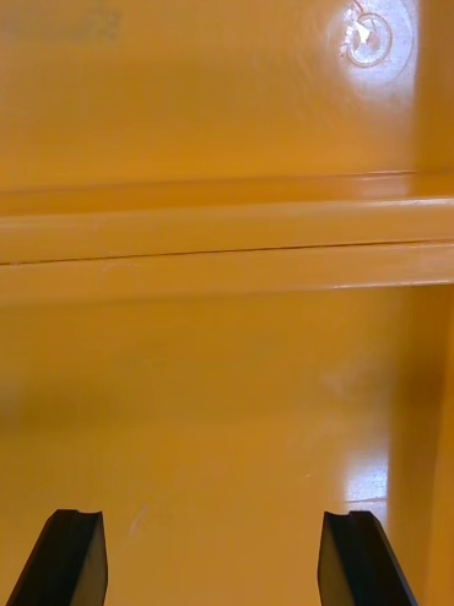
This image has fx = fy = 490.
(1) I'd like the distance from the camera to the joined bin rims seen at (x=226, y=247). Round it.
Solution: 16 centimeters.
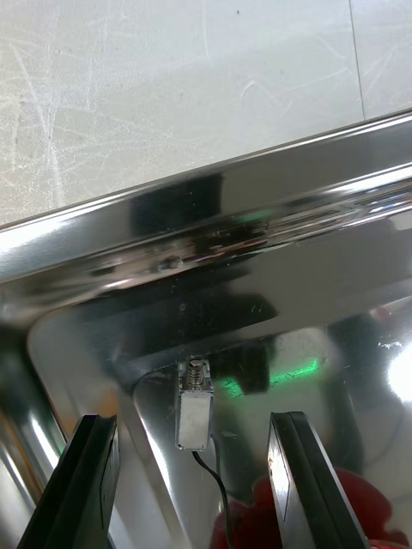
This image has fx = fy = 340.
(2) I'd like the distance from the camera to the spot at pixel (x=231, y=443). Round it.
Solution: 12 centimeters.
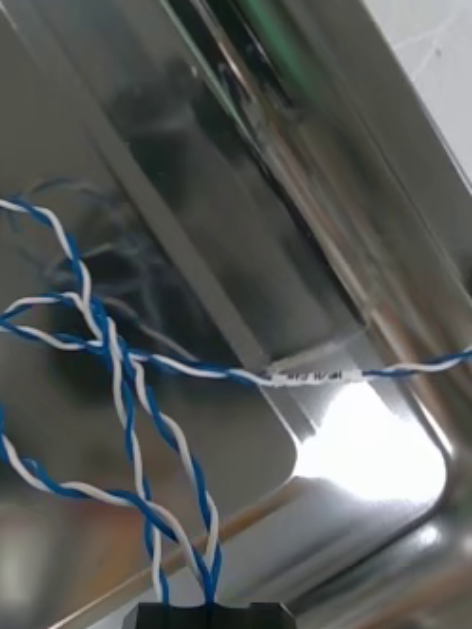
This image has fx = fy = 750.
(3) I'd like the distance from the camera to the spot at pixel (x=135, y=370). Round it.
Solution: 17 centimeters.
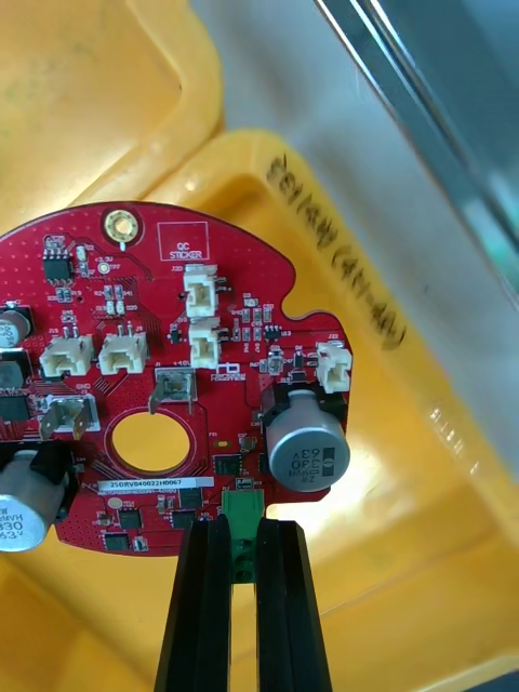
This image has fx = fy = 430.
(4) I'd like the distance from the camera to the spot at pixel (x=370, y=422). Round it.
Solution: 26 centimeters.
